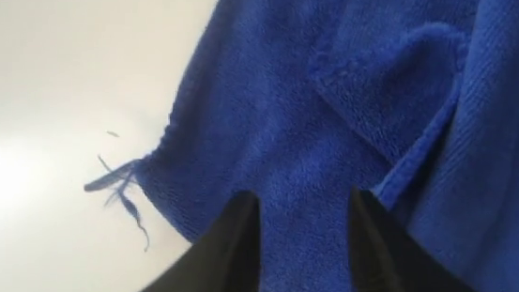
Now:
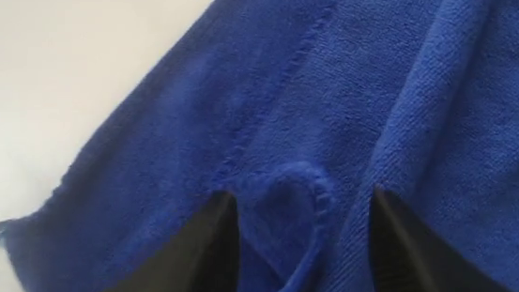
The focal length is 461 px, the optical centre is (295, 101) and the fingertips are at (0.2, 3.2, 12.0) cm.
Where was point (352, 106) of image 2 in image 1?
out of view
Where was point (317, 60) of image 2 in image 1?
out of view
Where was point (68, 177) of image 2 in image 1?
[174, 115]
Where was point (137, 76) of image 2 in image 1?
[207, 13]
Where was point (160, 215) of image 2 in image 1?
[264, 133]
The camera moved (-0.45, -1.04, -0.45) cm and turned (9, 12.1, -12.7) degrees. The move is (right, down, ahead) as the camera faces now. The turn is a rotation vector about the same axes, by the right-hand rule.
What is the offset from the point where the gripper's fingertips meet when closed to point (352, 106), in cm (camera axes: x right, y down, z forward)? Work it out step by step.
Same point in image 1: out of view, so can't triangulate
Estimated depth ≈ 17.7 cm
Right of the camera = (x − centre x) × depth / focal length = (352 − 295) × 17.7 / 461 = 2.2 cm
Down from the camera = (y − centre y) × depth / focal length = (106 − 101) × 17.7 / 461 = 0.2 cm
From the fingertips = (right, down, depth) − fingertips = (2.2, 0.2, 17.7) − (0.2, 3.2, 12.0) = (2.0, -3.0, 5.7) cm
If I closed now, would that point be between the fingertips? no
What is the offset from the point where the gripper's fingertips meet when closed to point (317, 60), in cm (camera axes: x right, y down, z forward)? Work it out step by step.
Same point in image 1: out of view, so can't triangulate
Estimated depth ≈ 18.1 cm
Right of the camera = (x − centre x) × depth / focal length = (317 − 295) × 18.1 / 461 = 0.9 cm
Down from the camera = (y − centre y) × depth / focal length = (60 − 101) × 18.1 / 461 = -1.6 cm
From the fingertips = (right, down, depth) − fingertips = (0.9, -1.6, 18.1) − (0.2, 3.2, 12.0) = (0.7, -4.8, 6.1) cm
If I closed now, would that point be between the fingertips? no
